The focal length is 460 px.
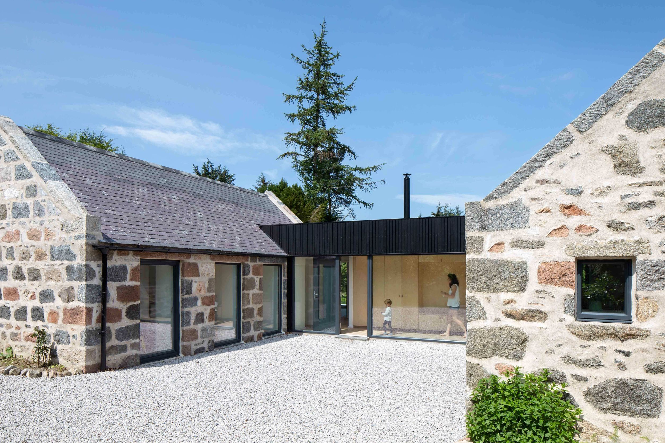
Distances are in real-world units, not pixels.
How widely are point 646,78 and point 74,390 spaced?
8283 mm

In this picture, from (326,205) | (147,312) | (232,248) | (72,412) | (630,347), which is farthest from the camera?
(326,205)

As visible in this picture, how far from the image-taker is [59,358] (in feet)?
26.6

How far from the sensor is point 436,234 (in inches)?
443

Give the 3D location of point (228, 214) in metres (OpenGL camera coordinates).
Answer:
(-3.02, 0.19, -13.29)

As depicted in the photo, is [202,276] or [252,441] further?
[202,276]

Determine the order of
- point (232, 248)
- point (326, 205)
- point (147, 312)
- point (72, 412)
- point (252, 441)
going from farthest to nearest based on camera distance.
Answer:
point (326, 205)
point (232, 248)
point (147, 312)
point (72, 412)
point (252, 441)

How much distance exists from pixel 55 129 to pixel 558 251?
32.9 meters

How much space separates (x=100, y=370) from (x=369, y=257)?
268 inches

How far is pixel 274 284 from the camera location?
1312cm

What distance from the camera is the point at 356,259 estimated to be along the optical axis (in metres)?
13.2

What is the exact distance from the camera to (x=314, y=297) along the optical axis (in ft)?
43.3

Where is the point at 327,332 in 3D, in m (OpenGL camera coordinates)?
(-0.13, -3.13, -12.91)

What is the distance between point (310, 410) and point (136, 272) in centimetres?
465

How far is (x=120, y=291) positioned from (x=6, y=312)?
8.41ft

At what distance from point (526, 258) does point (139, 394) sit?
5651mm

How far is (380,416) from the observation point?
5790mm

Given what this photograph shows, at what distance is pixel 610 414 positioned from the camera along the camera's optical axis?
4.14 metres

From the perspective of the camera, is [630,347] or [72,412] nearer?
[630,347]

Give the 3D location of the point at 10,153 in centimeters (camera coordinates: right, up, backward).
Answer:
(-629, 132, -892)

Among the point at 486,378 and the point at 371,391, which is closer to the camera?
the point at 486,378

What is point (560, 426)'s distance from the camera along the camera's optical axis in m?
4.00

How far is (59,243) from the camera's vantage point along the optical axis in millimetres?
8253
